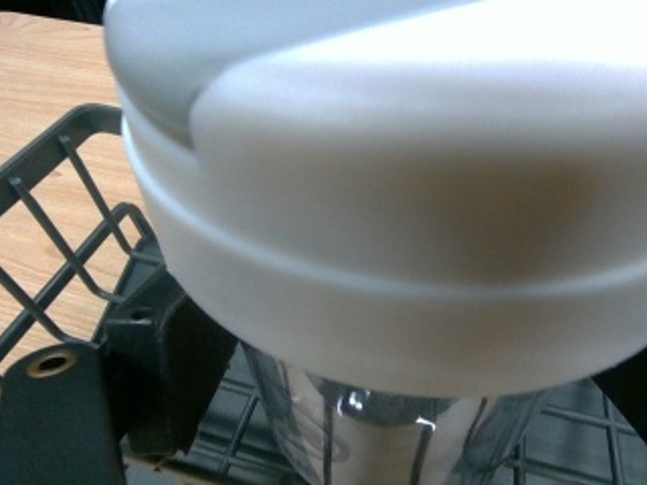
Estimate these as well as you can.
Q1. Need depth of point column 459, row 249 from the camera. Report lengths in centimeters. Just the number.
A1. 4.1

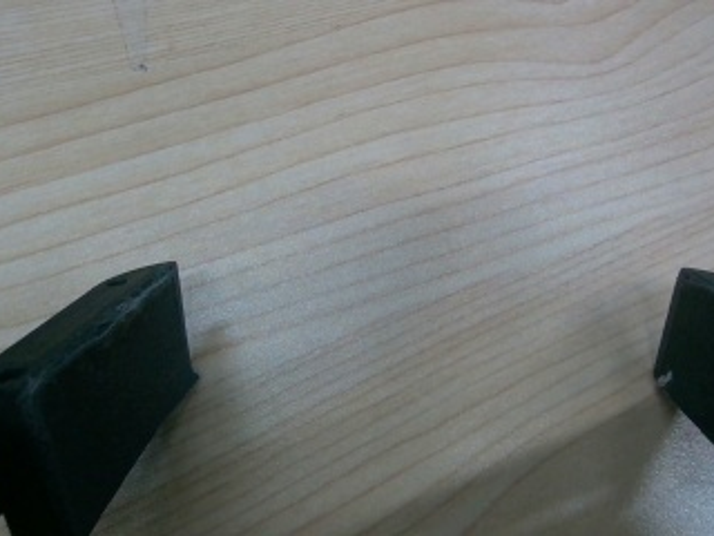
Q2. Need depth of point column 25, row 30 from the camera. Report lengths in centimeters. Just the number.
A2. 15.4

